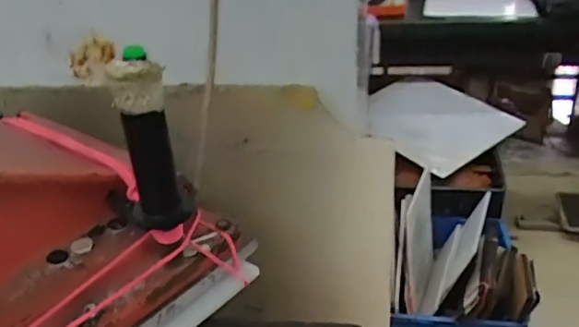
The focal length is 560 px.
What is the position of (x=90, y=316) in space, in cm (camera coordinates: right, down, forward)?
(-15.1, 11.6, 42.8)

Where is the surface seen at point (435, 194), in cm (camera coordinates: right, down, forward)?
(58.6, 12.4, 225.4)

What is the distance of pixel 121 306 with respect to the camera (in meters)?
0.441

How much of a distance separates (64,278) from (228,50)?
23.60 inches

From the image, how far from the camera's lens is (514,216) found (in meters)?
2.755

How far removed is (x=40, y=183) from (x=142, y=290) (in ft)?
0.383

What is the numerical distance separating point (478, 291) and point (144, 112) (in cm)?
149.6

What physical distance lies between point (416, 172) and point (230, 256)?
75.65 inches

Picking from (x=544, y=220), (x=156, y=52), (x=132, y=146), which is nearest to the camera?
(x=132, y=146)

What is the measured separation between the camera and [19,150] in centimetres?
49.9

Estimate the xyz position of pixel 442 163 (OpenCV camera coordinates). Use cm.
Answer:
(67.3, 0.2, 247.7)

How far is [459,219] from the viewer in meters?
2.291

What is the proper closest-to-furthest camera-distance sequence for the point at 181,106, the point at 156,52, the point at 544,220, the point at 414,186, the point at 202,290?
the point at 202,290 → the point at 181,106 → the point at 156,52 → the point at 414,186 → the point at 544,220

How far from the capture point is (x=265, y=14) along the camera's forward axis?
0.734 m

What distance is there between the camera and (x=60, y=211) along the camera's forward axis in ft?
1.536

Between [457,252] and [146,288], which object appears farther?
[457,252]

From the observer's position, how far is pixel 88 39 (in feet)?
2.263

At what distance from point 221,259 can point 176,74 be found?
0.470m

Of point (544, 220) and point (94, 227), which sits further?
point (544, 220)

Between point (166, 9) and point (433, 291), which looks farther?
point (433, 291)

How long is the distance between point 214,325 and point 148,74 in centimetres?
28.0

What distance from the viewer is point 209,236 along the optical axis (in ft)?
1.685

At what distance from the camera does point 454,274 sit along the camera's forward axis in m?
2.346
